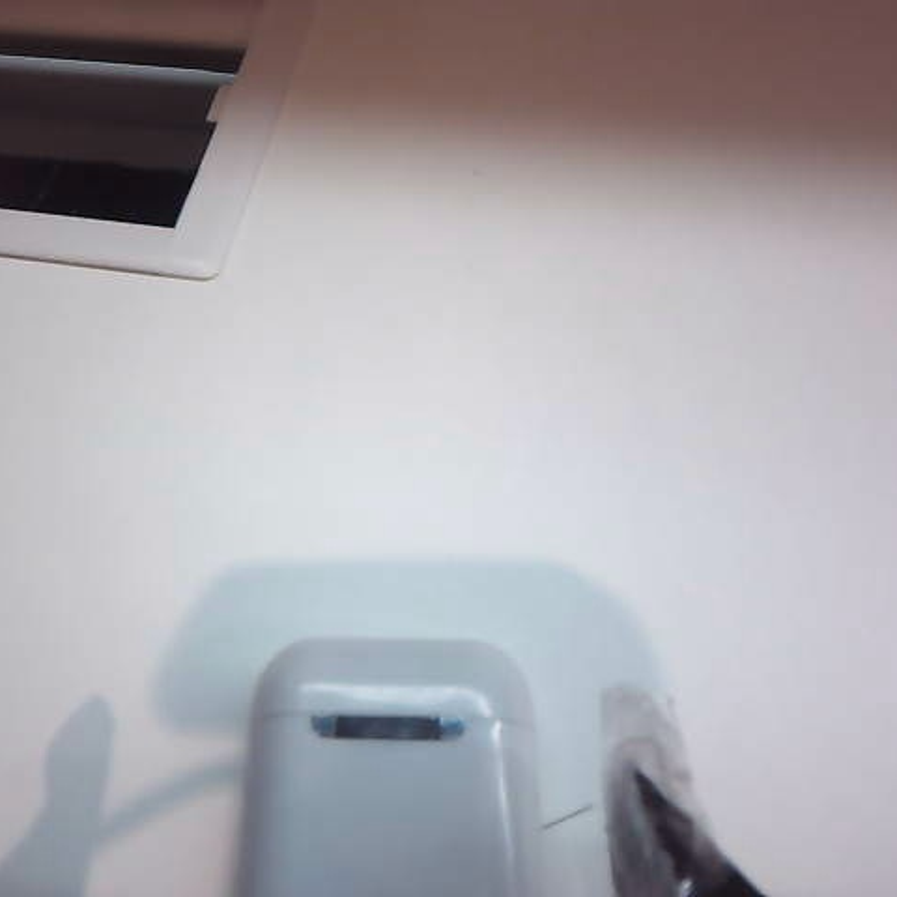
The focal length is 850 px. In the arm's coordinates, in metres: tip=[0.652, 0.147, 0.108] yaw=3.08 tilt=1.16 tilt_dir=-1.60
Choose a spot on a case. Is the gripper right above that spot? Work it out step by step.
Case: pixel (389, 776)
Going straight down, the gripper lands at: (314, 824)
Error right in the image ≈ 0.011 m
Error up in the image ≈ 0.007 m
Image right, in the arm's axes = (cos(yaw), sin(yaw)) = (cos(3.08), sin(3.08)) = (-0.998, 0.062)
Image up, in the arm's axes = (-sin(yaw), cos(yaw)) = (-0.062, -0.998)
Move = error right * image right + error up * image up = 0.011 * (-0.998, 0.062) + 0.007 * (-0.062, -0.998) = (-0.011, -0.006) m
New position = tip + move = (0.652, 0.147) + (-0.011, -0.006) = (0.641, 0.141) m
Length of the move = sqrt((-0.011)^2 + (-0.006)^2) = 0.013 m
Lined up (within 0.02 m)? 0.013 < 0.02, so yes
